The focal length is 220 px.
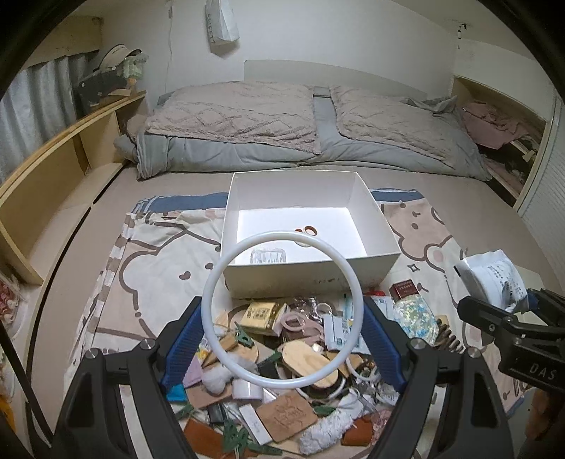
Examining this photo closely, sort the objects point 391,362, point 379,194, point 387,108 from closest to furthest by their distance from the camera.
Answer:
1. point 391,362
2. point 379,194
3. point 387,108

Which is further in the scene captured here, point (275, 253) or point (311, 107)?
point (311, 107)

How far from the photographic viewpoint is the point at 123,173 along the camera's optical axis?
2.388 feet

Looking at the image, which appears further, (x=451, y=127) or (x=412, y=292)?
(x=451, y=127)

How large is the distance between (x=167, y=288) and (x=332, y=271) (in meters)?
0.322

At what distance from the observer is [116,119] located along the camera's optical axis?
2.027ft

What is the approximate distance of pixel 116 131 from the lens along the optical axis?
0.655 metres

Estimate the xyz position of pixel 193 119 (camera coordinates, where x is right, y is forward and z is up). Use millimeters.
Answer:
(-325, 672, 458)

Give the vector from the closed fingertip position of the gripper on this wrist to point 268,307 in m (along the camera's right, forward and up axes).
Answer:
(-0.019, 0.214, -0.073)

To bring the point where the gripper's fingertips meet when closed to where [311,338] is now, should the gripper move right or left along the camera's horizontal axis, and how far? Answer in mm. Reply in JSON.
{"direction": "right", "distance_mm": 50}

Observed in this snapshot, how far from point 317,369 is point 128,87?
1.234 m

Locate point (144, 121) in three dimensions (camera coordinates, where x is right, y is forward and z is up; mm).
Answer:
(-564, 665, 499)

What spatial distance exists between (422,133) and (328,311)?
3.252 ft

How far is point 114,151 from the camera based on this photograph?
717 mm

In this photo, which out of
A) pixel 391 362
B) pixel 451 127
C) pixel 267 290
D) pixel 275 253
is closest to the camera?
pixel 391 362

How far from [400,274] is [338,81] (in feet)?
3.473

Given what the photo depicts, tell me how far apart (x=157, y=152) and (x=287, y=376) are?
794 mm

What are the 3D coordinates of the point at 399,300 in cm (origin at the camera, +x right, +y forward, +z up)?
(22.9, 36.2, -11.3)

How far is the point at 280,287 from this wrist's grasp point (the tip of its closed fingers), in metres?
0.247

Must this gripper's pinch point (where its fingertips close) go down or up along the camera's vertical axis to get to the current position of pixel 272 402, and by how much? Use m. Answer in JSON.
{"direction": "down", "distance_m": 0.191}

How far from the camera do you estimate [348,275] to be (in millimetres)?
109

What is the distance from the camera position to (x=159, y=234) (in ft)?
1.572

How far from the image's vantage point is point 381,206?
1.898 ft

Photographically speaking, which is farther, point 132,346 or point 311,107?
point 311,107

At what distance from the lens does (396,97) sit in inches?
36.80

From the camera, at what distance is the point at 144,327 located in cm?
32.3

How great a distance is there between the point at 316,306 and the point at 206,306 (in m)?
0.290
